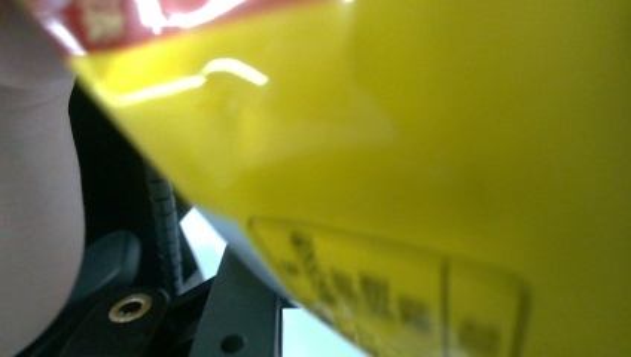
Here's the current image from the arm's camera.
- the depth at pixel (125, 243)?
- Pixel (125, 243) sits about 313mm away.
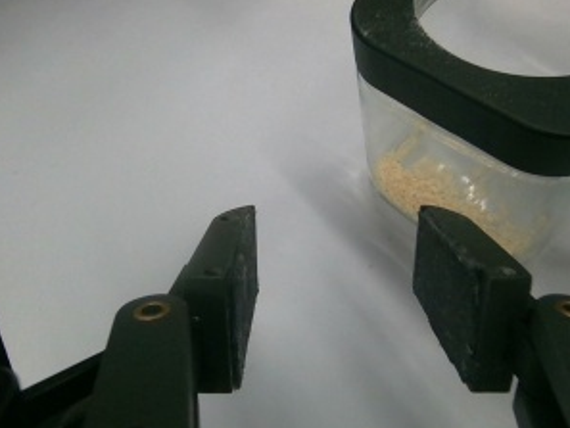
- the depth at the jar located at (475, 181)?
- The jar located at (475, 181) sits about 165mm away.
